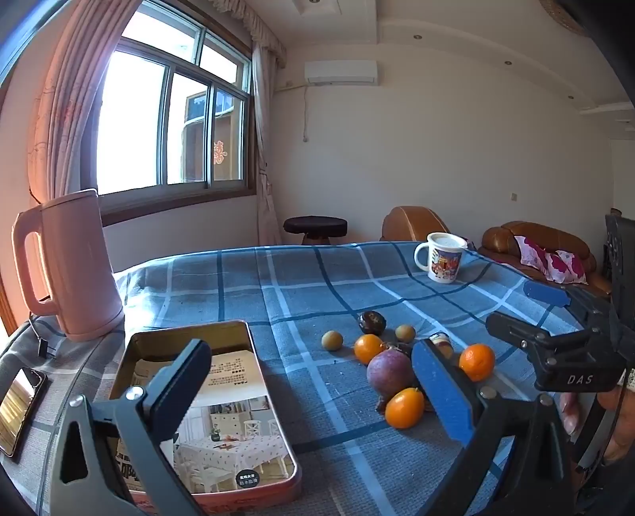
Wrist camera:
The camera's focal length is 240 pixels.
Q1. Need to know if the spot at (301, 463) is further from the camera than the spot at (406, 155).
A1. No

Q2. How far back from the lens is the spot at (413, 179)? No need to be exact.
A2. Approx. 2.3 m

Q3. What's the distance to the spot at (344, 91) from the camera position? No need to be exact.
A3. Approx. 2.1 m

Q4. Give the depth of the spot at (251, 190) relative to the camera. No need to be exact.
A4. Approx. 2.3 m

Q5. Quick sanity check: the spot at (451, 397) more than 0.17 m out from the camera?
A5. No

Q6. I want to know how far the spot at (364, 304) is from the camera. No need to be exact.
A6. Approx. 0.4 m

